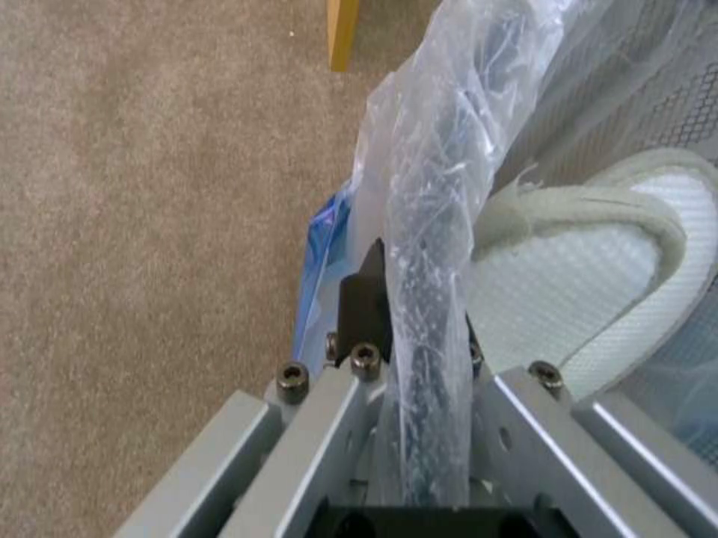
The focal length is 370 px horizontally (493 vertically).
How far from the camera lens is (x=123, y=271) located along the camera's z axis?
378 millimetres

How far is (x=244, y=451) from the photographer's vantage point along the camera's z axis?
0.08 metres

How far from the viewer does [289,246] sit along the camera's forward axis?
1.396 feet

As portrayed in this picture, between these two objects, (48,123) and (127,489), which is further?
(48,123)

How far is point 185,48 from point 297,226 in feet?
0.81

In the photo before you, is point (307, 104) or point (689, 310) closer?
point (689, 310)

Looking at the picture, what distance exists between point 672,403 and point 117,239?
477 mm

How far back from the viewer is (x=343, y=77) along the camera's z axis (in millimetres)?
526

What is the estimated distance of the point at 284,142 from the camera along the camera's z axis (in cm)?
47.0

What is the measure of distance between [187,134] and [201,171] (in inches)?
1.76

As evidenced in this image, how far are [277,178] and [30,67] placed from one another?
1.005 feet

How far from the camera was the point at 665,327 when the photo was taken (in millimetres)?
191

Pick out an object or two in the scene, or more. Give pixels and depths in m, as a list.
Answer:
- crinkly translucent bag [441,150]: 0.103 m

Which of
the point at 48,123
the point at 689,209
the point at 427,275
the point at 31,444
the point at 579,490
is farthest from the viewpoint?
the point at 48,123

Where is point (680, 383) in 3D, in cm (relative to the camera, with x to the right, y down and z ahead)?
(17.9, 4.7, 19.9)

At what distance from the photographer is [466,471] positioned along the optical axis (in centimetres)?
9.2

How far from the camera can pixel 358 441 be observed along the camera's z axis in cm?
9.4

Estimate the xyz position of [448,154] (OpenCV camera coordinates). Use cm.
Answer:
(2.6, -2.5, 10.3)
